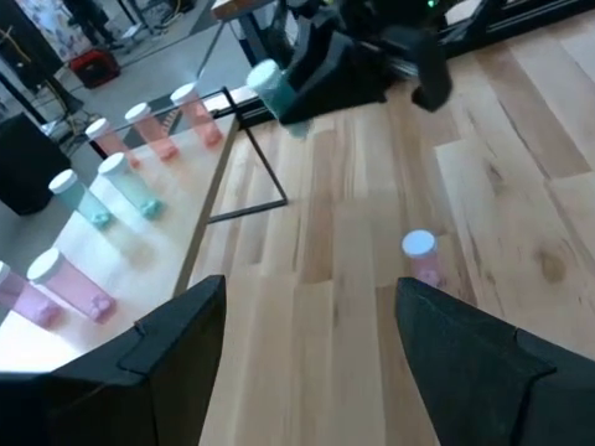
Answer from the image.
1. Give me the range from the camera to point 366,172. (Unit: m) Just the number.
0.529
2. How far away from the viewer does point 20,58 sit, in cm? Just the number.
388.0
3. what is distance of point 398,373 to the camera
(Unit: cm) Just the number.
33.7
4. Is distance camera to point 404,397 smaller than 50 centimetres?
Yes
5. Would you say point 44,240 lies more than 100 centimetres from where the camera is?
Yes
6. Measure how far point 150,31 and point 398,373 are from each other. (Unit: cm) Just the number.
620.2
